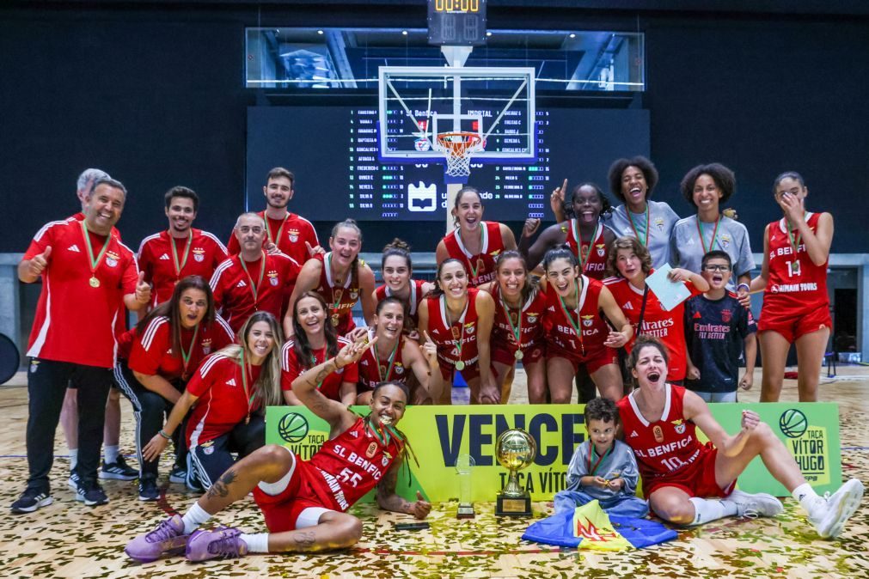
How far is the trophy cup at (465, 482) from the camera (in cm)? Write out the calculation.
Opposite edges: (465, 453), (465, 518)
Physical span ≈ 32.5 cm
Span in pixels = 518 − 453 = 65 px
Focal length ≈ 660 px
Depth = focal length × physical span / span in pixels = 660 × 32.5 / 65 = 330.0 cm
